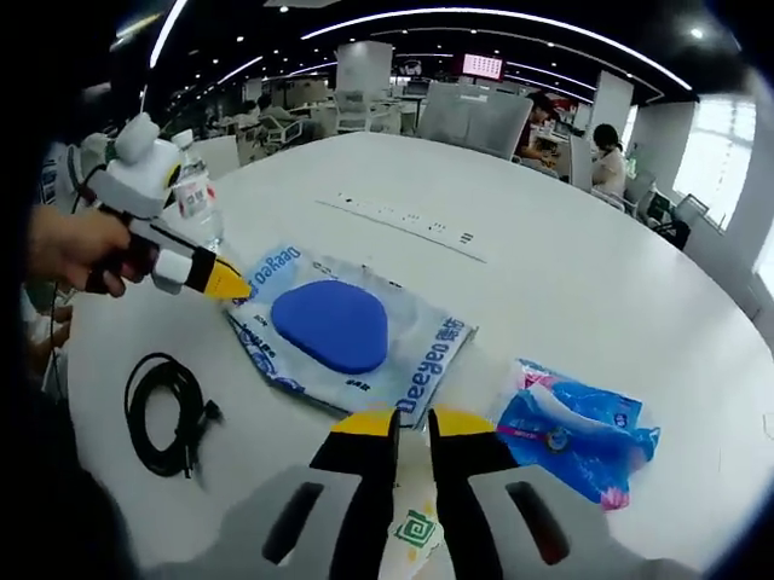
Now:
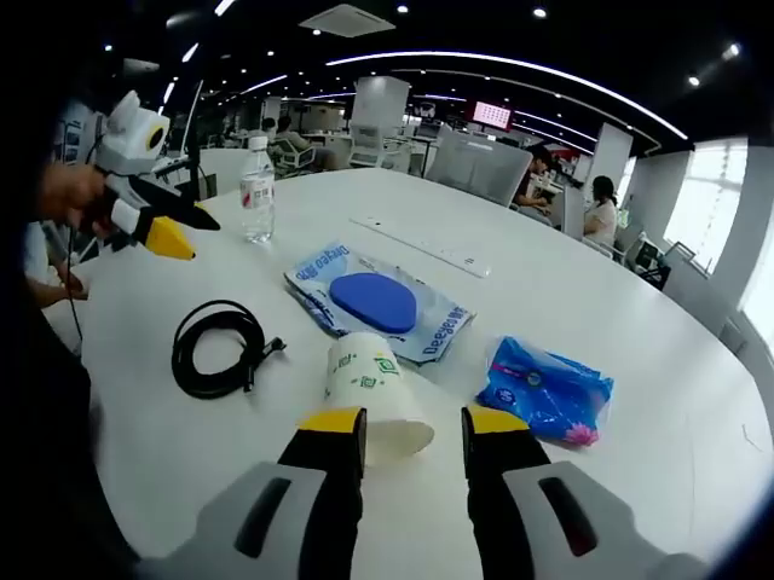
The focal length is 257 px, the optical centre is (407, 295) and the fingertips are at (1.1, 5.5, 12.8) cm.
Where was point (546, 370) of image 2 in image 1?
[573, 427]
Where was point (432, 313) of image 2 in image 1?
[411, 337]
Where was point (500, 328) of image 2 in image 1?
[511, 342]
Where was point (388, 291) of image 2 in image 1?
[349, 307]
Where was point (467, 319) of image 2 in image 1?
[464, 339]
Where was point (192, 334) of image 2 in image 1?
[139, 399]
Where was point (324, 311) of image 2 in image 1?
[262, 348]
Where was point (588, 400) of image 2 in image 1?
[625, 460]
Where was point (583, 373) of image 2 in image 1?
[621, 428]
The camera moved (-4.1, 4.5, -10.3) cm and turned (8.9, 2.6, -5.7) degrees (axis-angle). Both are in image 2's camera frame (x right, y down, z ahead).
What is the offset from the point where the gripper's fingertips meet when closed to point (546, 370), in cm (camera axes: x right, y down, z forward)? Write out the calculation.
In image 1: (573, 427)
Lens distortion: too large to triangulate
Estimated depth ≈ 21.2 cm
Right of the camera ≈ 13.2 cm
Down from the camera ≈ 7.1 cm
From the fingertips = (right, down, depth) - fingertips = (13.2, 7.1, 21.2) - (1.1, 5.5, 12.8) = (12.1, 1.6, 8.4) cm
Between the fingers? no
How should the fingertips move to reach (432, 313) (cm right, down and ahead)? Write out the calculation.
In image 1: (411, 337)
Lens distortion: small
With the camera's turn undone = (411, 337) rotated by (-8.9, -2.6, 5.7) degrees = (393, 379)
Parallax in y = 379 - 313 = 66 px
Pixels from centre = 379 - 295 = 84 px
Depth = (focal length * move down - pixels from centre * move ahead) / parallax = (257 * 4.5 - 84 * (-10.3)) / 66 = (1156.5 - (-865.2)) / 66 = 2021.7 / 66 = 30.6 cm
Right of the camera = (x - centre x) * depth / focal length = (432 - 407) * 30.6 / 257 = 3.0 cm
Down from the camera = (y - centre y) * depth / focal length = (313 - 295) * 30.6 / 257 = 2.1 cm
From the fingertips = (right, down, depth) - fingertips = (3.0, 2.1, 30.6) - (1.1, 5.5, 12.8) = (1.9, -3.4, 17.8) cm
Between the fingers? no
